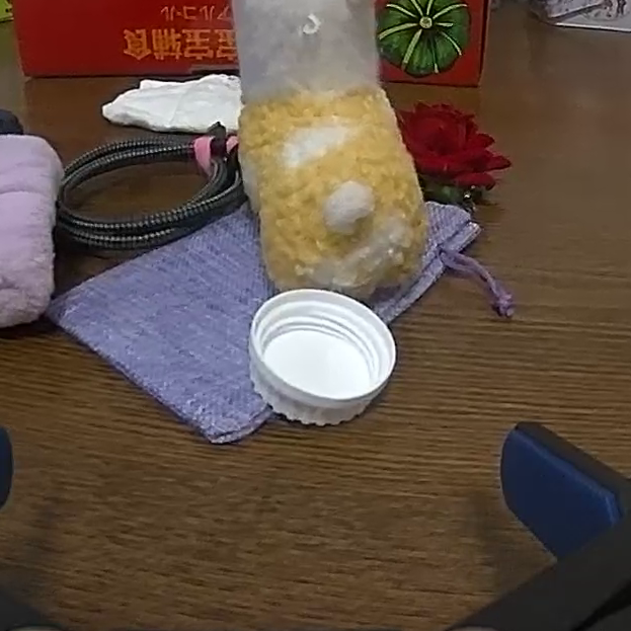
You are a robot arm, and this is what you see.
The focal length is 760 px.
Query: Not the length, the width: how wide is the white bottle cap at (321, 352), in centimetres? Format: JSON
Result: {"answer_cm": 4}
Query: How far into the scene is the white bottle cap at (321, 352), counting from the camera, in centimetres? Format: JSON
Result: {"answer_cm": 20}
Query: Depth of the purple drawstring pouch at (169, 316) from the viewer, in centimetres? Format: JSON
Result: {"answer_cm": 25}
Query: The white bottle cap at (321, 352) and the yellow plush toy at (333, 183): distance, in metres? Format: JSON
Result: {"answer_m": 0.05}
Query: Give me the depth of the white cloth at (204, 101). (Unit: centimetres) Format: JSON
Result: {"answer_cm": 41}
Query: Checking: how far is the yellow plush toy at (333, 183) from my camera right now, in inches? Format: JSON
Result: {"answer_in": 9}
